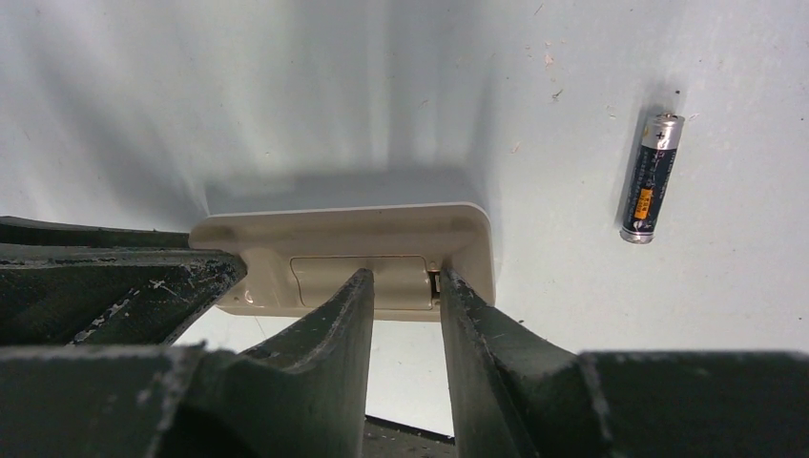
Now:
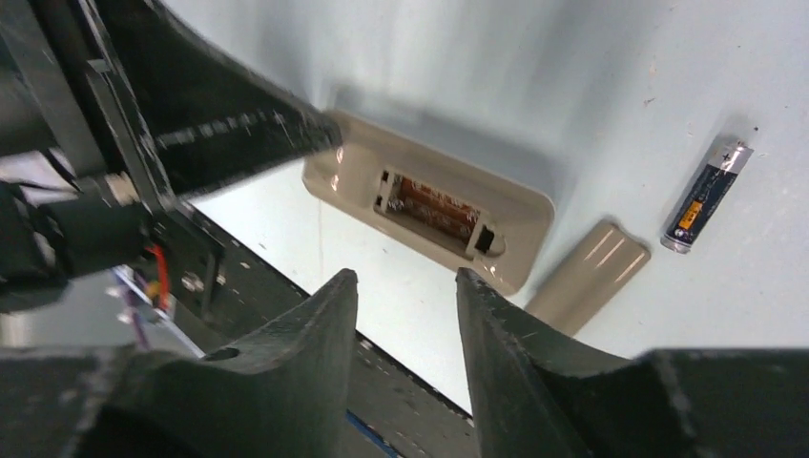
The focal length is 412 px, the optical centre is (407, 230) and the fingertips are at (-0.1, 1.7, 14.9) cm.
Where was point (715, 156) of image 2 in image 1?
[648, 135]
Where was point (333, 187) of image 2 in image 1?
[249, 301]
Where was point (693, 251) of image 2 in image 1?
[656, 238]
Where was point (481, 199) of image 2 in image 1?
[407, 245]
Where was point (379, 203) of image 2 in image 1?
[301, 296]
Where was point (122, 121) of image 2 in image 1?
out of view
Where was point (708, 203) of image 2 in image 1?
[657, 187]
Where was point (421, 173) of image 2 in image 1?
[328, 247]
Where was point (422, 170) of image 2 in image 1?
[327, 243]
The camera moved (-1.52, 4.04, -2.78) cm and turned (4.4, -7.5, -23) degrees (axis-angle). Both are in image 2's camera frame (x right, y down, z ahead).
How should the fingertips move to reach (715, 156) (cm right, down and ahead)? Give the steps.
Same point in image 1: (648, 135)
Lens distortion: small
With the camera's turn undone = (648, 135) rotated by (-4.4, 7.5, 23) degrees = (738, 281)
Shift in y = 281 − 156 = 125 px
Pixels from centre = 281 − 230 = 51 px
Depth = (focal length × move down − pixels from centre × move ahead) ÷ shift = (412 × 4.04 − 51 × (-2.78)) ÷ 125 = (1664.48 − (-141.78)) ÷ 125 = 1806.26 ÷ 125 = 14.5 cm
Right of the camera = (x − centre x) × depth ÷ focal length = (715 − 407) × 14.5 ÷ 412 = 10.8 cm
Down from the camera = (y − centre y) × depth ÷ focal length = (156 − 230) × 14.5 ÷ 412 = -2.6 cm
From the fingertips = (right, down, depth) − fingertips = (10.8, -2.6, 14.5) − (-0.1, 1.7, 14.9) = (10.9, -4.3, -0.4) cm
Is that point where the fingertips would close? no
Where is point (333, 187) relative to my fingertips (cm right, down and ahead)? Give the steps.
Same point in image 1: (249, 301)
Lens distortion: small
With the camera's turn undone = (249, 301) rotated by (-4.4, 7.5, 23) degrees = (285, 274)
Shift in y = 274 − 187 = 87 px
Pixels from centre = 274 − 230 = 44 px
Depth = (focal length × move down − pixels from centre × move ahead) ÷ shift = (412 × 4.04 − 44 × (-2.78)) ÷ 87 = (1664.48 − (-122.32)) ÷ 87 = 1786.8 ÷ 87 = 20.5 cm
Right of the camera = (x − centre x) × depth ÷ focal length = (333 − 407) × 20.5 ÷ 412 = -3.7 cm
Down from the camera = (y − centre y) × depth ÷ focal length = (187 − 230) × 20.5 ÷ 412 = -2.1 cm
From the fingertips = (right, down, depth) − fingertips = (-3.7, -2.1, 20.5) − (-0.1, 1.7, 14.9) = (-3.6, -3.8, 5.6) cm
Is that point where the fingertips would close? no
